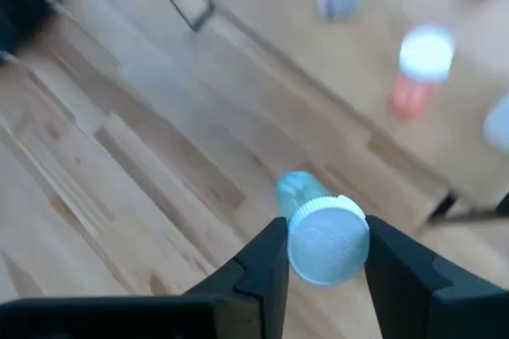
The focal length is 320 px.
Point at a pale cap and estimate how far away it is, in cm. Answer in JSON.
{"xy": [318, 232], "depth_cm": 9.3}
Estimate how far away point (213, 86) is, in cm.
41.9
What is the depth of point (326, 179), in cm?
37.1
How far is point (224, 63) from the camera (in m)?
0.422
